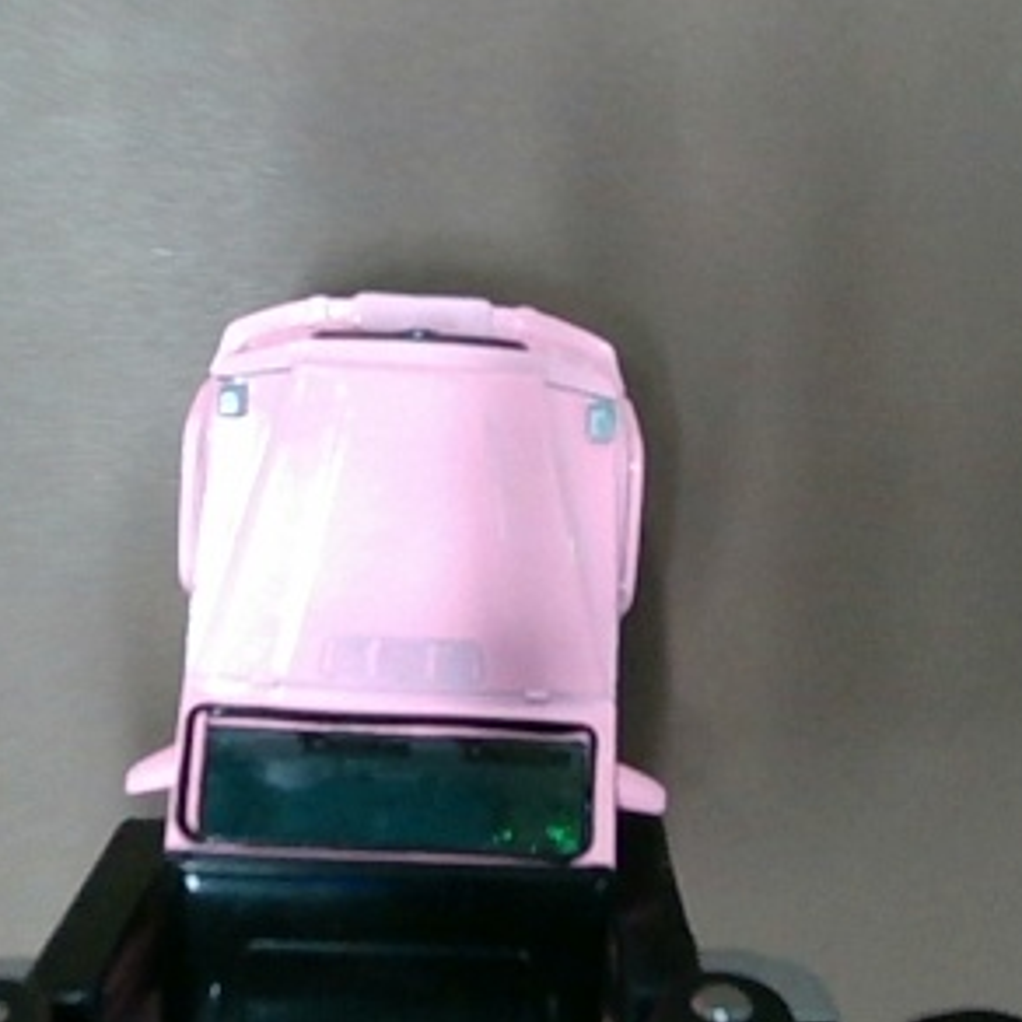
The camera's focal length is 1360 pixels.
Planning a pinch grasp on the pink jeep toy @ <414, 470>: how wide is it? -> To grasp the pink jeep toy @ <414, 470>, the gripper must open about 1.9 in.
Find the depth of the pink jeep toy @ <414, 470>. -> The image puts the pink jeep toy @ <414, 470> at a depth of 5.6 in.
